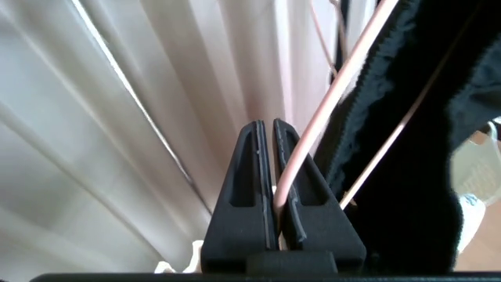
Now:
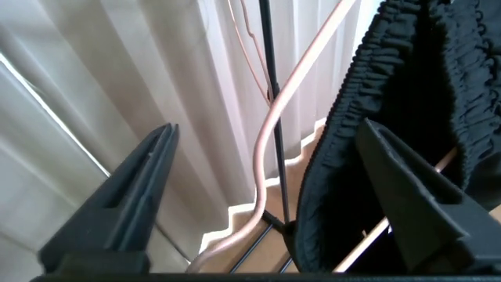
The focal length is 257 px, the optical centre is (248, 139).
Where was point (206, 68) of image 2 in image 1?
[267, 39]
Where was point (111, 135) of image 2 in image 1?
[165, 95]
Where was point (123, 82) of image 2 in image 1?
[183, 43]
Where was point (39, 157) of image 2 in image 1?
[100, 104]
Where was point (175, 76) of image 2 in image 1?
[235, 43]
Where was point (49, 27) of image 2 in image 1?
out of view
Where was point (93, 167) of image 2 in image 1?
[145, 122]
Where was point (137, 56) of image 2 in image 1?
[200, 18]
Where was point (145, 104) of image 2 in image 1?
[201, 68]
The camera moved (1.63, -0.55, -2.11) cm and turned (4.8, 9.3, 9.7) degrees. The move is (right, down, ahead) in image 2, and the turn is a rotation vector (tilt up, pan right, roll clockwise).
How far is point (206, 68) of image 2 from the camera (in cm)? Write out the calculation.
Match in image 1: (267, 39)
Lens distortion: small
Corrected for the turn = (267, 39) rotated by (-4.8, -9.3, -9.7) degrees = (210, 64)
Shift in x = 210 - 206 = 4 px, too small to triangulate
Depth ≈ 71.4 cm
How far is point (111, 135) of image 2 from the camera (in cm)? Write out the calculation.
Match in image 1: (165, 95)
Lens distortion: small
Corrected for the turn = (165, 95) rotated by (-4.8, -9.3, -9.7) degrees = (112, 134)
Shift in x = 112 - 111 = 1 px, too small to triangulate
Depth ≈ 62.2 cm
